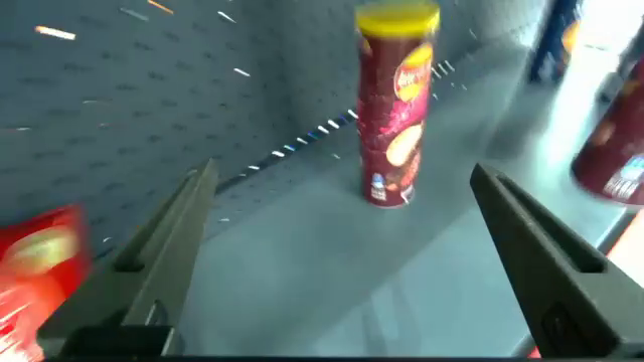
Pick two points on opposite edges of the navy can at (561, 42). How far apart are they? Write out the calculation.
Real size ~ 4.6 cm
Endpoints: (541, 36), (573, 46)
Size in pixels = sqrt((573 - 541)**2 + (46 - 36)**2) = 34 px
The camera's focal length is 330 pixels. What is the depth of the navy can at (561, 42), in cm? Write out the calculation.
Distance = focal length * real size / size in pixels = 330 * 4.6 / 34 = 44.6 cm
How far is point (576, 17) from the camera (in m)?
0.42
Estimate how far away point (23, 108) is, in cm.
18.7
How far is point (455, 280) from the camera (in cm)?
29.6
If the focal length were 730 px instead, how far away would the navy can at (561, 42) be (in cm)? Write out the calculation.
Distance = focal length * real size / size in pixels = 730 * 4.6 / 34 = 98.8 cm
